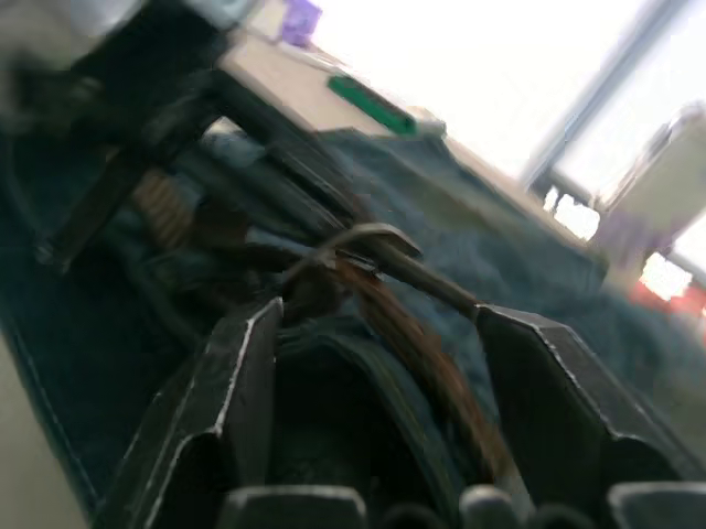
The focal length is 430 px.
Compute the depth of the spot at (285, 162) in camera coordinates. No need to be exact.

13 cm

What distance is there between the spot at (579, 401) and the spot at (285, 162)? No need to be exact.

10 cm

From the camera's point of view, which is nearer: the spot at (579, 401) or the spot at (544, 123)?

the spot at (579, 401)

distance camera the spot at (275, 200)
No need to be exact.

13 cm

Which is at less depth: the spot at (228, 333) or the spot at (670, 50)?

the spot at (228, 333)

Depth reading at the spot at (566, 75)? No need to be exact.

75 cm

